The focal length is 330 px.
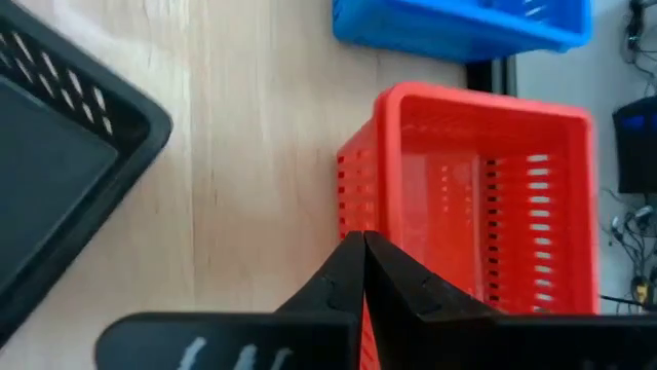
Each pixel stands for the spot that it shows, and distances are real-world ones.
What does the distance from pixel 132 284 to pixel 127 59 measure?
8.9 cm

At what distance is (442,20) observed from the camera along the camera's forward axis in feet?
0.404

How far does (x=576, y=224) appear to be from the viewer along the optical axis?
15.4 cm

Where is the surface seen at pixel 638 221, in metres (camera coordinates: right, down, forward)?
(1.729, 0.187, 1.859)

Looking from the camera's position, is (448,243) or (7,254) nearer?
(7,254)

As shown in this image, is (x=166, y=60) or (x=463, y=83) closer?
(x=166, y=60)

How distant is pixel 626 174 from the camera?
1.756 m

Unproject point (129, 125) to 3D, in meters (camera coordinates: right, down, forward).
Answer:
(-0.060, -0.019, 0.099)

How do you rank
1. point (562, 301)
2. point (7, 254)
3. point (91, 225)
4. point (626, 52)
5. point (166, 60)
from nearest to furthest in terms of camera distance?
point (91, 225), point (7, 254), point (166, 60), point (562, 301), point (626, 52)

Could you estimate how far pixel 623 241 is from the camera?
1802mm

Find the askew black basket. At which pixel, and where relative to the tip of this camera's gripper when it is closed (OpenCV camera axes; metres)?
[63,154], offset (-0.109, -0.031, 0.013)

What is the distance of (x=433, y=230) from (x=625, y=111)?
7.384ft

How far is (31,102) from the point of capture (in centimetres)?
11.9

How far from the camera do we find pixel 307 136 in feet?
0.534

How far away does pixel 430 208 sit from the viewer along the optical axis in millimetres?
187

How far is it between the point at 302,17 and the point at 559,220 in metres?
0.160

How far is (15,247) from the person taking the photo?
0.116 meters

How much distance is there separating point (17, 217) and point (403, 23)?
0.160 metres
